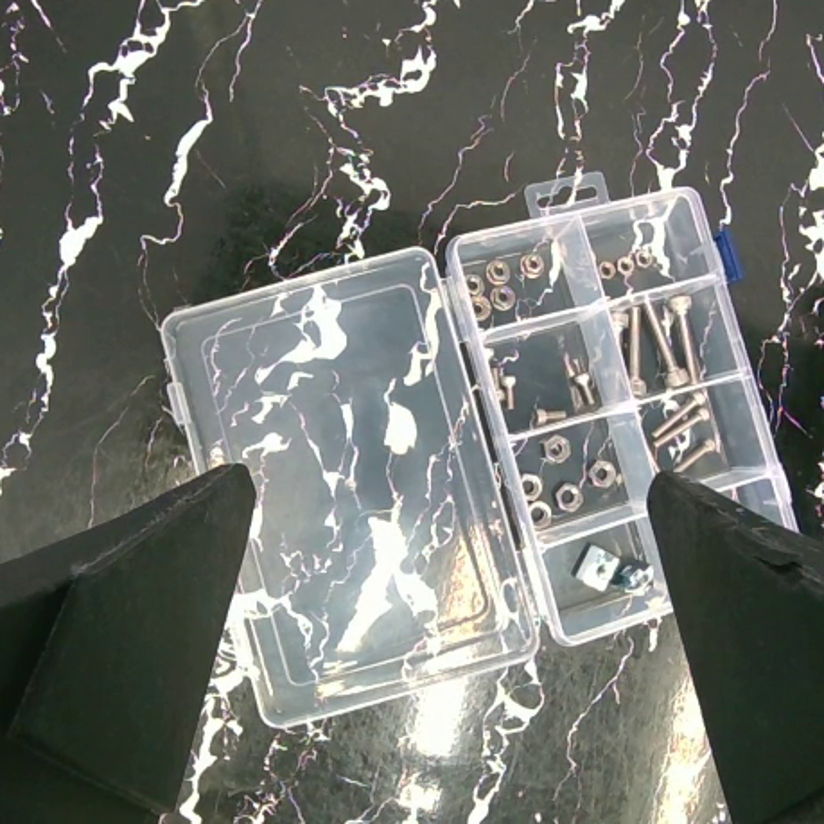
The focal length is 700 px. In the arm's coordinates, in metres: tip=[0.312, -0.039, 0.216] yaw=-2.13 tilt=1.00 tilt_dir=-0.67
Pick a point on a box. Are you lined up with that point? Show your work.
Box: pixel (408, 559)
Going straight down, the gripper lands at: (386, 487)
Offset right in the picture ~ 0.012 m
Offset up in the picture ~ -0.036 m
Picture right, in the arm's axes = (cos(yaw), sin(yaw)) = (cos(-2.13), sin(-2.13)) = (-0.531, -0.848)
Picture up, in the arm's axes = (-sin(yaw), cos(yaw)) = (0.848, -0.531)
Move = offset right * picture right + offset up * picture up = 0.012 * (-0.531, -0.848) + (-0.036) * (0.848, -0.531) = (-0.037, 0.009) m
Target = tip + move = (0.312, -0.039) + (-0.037, 0.009) = (0.275, -0.030) m
Length of the move = sqrt((-0.037)**2 + 0.009**2) = 0.038 m
Lined up (within 0.02 m)? 0.038 >= 0.02, so no
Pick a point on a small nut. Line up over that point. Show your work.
Small nut: pixel (555, 447)
Going straight down, the gripper lands at: (386, 487)
Offset right in the picture ~ 0.087 m
Offset up in the picture ~ 0.021 m
Picture right, in the arm's axes = (cos(yaw), sin(yaw)) = (cos(-2.13), sin(-2.13)) = (-0.531, -0.848)
Picture up, in the arm's axes = (-sin(yaw), cos(yaw)) = (0.848, -0.531)
Move = offset right * picture right + offset up * picture up = 0.087 * (-0.531, -0.848) + 0.021 * (0.848, -0.531) = (-0.028, -0.085) m
Target = tip + move = (0.312, -0.039) + (-0.028, -0.085) = (0.284, -0.124) m
Length of the move = sqrt((-0.028)**2 + (-0.085)**2) = 0.089 m
Lined up to begin with (within 0.02 m)? 0.089 >= 0.02, so no
